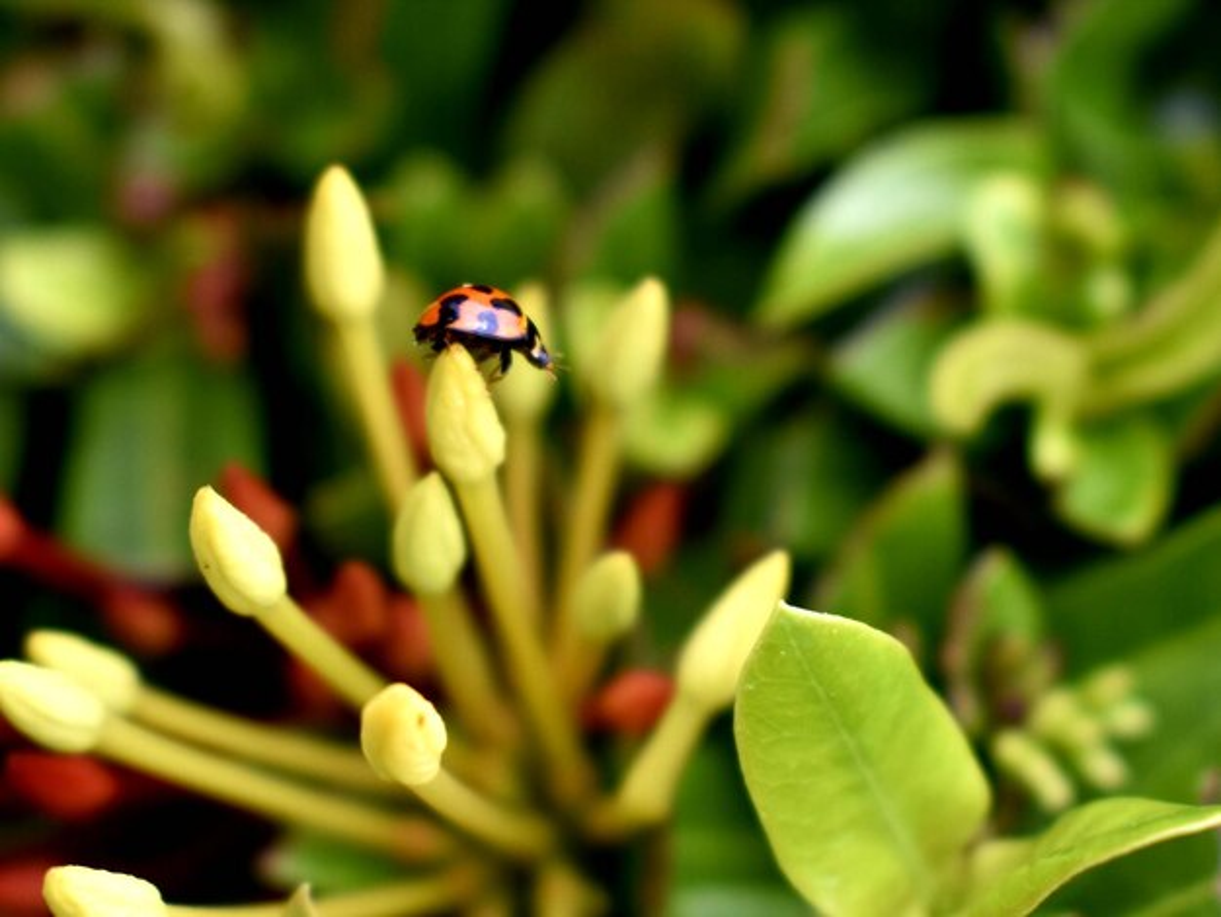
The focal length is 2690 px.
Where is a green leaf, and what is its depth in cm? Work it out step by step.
Position in the image: (888, 213)
Opposite edges: (757, 307), (1021, 121)
Size in the image = √((1021 − 757)² + (307 − 121)²) = 323 px
Physical size ≈ 1.7 cm
Depth = focal length × physical size ÷ size in the image = 2690 × 1.7 ÷ 323 = 14.2 cm
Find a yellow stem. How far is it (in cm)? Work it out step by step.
Position in the image: (270, 795)
Opposite edges: (102, 736), (449, 849)
Size in the image = √((449 − 102)² + (849 − 736)²) = 365 px
Physical size ≈ 1.7 cm
Depth = focal length × physical size ÷ size in the image = 2690 × 1.7 ÷ 365 = 12.5 cm
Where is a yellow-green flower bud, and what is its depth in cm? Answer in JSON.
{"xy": [730, 633], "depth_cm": 11.6}
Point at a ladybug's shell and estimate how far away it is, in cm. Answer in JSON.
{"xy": [482, 326], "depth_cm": 11.4}
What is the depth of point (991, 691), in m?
0.128
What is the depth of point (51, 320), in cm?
14.8
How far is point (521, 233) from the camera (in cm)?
14.5
